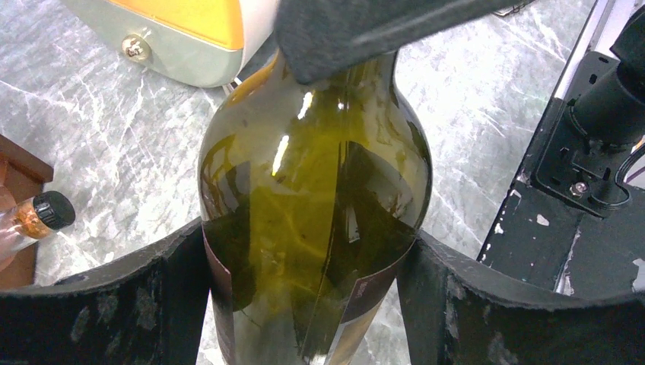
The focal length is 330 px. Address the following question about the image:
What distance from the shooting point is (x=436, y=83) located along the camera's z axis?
0.35 meters

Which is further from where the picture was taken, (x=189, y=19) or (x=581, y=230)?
(x=581, y=230)

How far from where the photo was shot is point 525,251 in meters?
0.28

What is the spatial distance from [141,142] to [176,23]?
12.6 cm

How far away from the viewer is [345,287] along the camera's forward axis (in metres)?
0.10

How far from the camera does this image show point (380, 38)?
5.6 cm

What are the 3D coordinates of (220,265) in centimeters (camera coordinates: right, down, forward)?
(-3.2, 2.6, 10.5)

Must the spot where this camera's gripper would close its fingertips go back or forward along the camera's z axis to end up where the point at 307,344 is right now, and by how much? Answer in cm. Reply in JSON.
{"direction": "back", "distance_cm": 3.5}

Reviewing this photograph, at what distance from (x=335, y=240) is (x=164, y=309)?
5.3 centimetres

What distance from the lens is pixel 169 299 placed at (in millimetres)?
96

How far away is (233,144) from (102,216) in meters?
0.26

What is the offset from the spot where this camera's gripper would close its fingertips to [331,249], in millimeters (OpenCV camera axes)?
(9, 1, -58)

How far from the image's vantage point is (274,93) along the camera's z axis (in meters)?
0.08

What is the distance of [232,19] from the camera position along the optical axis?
219 millimetres

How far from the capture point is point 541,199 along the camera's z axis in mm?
298

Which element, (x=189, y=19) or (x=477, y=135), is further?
(x=477, y=135)

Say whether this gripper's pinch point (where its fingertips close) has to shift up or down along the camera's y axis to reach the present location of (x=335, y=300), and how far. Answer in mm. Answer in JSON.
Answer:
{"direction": "down", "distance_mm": 19}

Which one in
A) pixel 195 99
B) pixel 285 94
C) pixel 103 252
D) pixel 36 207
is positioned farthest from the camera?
pixel 195 99

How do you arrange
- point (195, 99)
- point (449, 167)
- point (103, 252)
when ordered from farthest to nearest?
point (195, 99) > point (449, 167) > point (103, 252)

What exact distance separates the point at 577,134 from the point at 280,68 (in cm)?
34.8

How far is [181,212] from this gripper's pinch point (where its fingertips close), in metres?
0.18

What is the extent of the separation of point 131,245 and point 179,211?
4.6cm

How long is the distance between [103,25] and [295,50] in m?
0.33

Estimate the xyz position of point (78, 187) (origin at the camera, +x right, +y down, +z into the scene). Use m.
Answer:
(-0.221, 0.002, 0.295)

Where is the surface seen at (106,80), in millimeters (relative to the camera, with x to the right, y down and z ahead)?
(-231, -112, 348)

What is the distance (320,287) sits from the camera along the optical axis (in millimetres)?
97

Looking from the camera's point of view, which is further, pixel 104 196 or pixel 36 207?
pixel 104 196
